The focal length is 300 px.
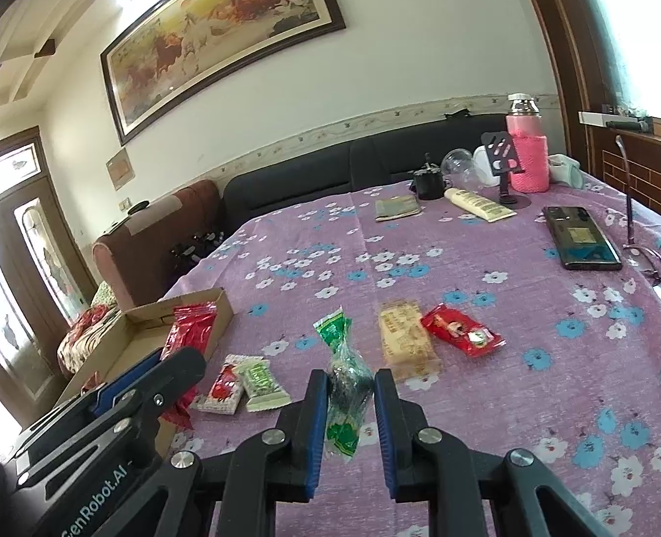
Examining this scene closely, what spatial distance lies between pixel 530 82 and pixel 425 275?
1831mm

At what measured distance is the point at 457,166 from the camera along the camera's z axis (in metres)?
0.547

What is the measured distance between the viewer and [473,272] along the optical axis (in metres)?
0.296

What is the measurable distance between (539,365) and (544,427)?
5.3cm

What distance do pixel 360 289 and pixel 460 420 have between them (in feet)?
0.653

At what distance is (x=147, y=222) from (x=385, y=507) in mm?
1595

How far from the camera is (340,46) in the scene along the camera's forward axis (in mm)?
1418

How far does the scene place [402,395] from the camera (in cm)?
19.2

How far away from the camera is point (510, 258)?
0.974 ft

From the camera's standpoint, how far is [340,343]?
5.12 inches

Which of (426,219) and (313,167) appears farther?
(313,167)

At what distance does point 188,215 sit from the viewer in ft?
5.346

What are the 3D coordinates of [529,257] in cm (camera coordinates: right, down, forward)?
(22.2, -1.7, 28.5)

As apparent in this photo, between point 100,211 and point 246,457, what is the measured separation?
3229 millimetres

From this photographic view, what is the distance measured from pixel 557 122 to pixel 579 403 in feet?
6.459

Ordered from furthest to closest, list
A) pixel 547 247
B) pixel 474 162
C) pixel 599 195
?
pixel 474 162, pixel 599 195, pixel 547 247

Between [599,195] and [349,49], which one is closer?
[599,195]

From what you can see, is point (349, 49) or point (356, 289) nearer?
point (356, 289)

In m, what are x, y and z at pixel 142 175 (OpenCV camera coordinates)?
(-1.551, -0.799, 2.041)

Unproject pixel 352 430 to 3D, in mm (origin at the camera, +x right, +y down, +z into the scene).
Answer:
(8, 65, 108)

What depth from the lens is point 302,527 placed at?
12.0 cm

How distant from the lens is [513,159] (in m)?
0.414

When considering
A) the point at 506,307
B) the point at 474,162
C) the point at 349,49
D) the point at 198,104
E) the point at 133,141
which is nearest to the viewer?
the point at 506,307
